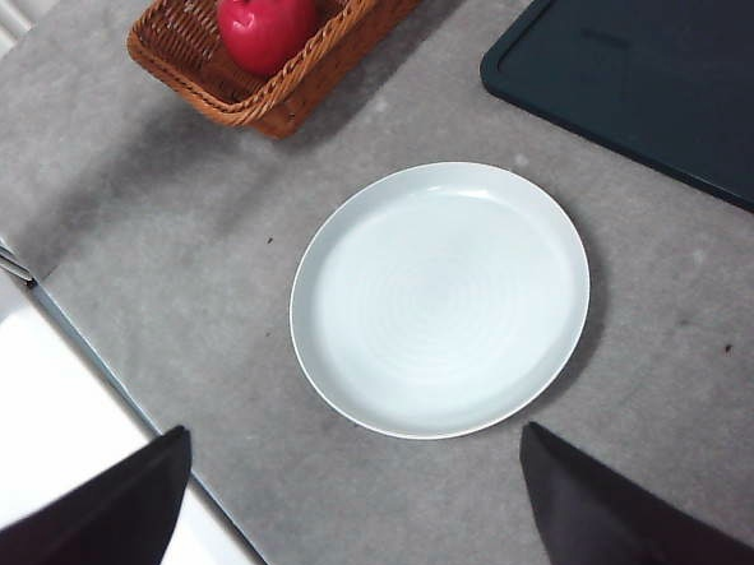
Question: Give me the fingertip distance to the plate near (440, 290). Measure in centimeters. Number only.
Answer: 25.2

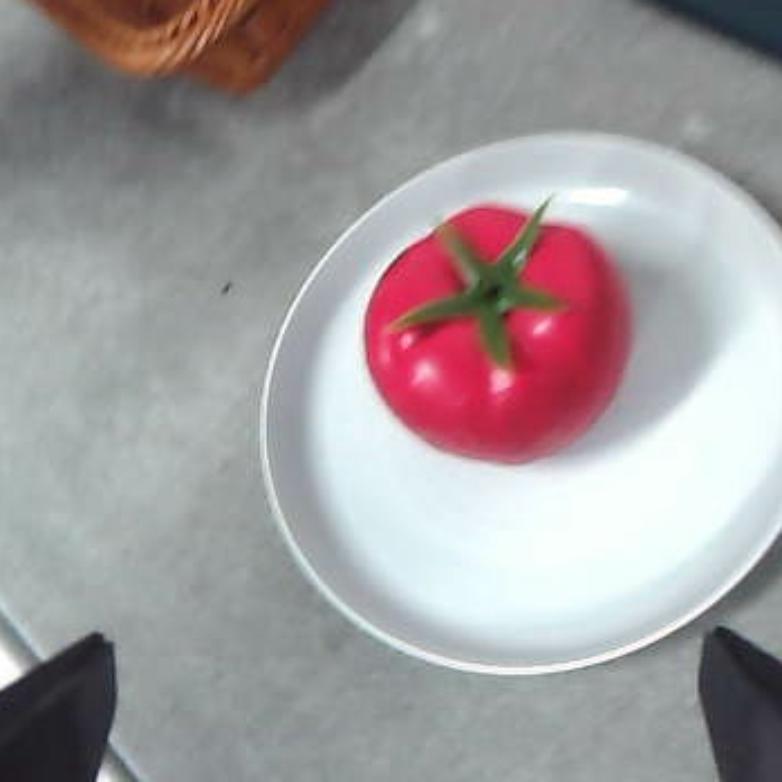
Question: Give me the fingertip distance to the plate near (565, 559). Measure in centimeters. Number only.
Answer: 20.1

